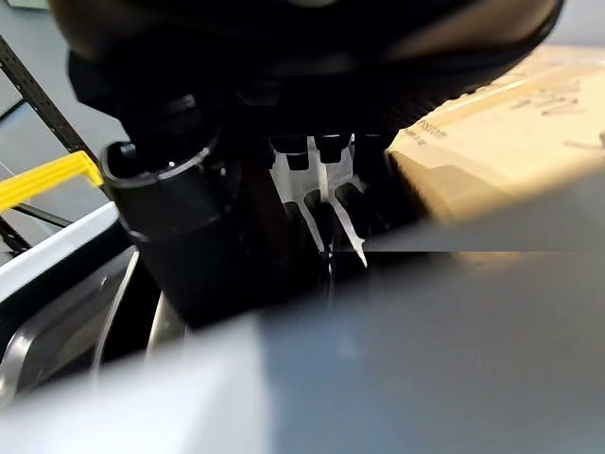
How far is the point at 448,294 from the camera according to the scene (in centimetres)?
8.0

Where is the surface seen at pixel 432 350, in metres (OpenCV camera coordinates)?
(0.033, 0.029, 0.072)

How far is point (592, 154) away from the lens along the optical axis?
0.309ft

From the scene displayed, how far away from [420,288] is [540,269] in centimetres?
3.4

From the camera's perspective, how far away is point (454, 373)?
0.223 feet

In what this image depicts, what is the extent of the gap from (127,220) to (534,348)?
0.317ft

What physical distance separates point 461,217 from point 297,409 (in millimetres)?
74

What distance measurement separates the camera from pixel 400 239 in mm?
97

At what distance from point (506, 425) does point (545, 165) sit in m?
0.084

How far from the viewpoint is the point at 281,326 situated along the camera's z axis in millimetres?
81

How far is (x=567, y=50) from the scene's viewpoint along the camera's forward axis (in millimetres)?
156

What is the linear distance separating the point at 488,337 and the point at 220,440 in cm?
7.0

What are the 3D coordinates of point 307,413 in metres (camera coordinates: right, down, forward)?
(0.002, 0.041, 0.066)

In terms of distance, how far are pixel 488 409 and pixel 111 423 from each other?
9.5cm

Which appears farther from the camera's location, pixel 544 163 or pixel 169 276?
pixel 544 163

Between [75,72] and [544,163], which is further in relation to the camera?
[544,163]

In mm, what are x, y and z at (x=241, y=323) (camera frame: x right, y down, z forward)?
(-16, 25, 79)

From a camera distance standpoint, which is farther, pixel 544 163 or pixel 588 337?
pixel 544 163

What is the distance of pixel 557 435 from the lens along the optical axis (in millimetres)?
60

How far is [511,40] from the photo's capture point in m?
0.043

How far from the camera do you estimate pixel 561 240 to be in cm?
8.2
